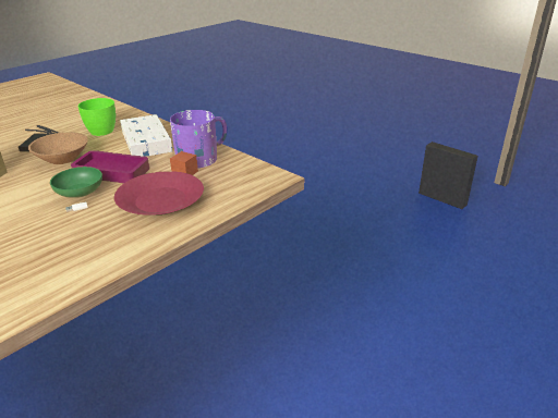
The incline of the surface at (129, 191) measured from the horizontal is 28 degrees.
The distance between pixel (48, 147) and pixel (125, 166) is 20.8cm.
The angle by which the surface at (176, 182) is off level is 26 degrees.
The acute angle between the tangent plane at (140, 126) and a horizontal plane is 0 degrees.
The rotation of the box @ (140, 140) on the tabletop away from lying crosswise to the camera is 67 degrees.
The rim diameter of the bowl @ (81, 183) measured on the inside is 9.2cm.
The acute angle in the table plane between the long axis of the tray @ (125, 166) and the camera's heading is 74 degrees.
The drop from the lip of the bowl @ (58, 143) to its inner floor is 3.1cm.
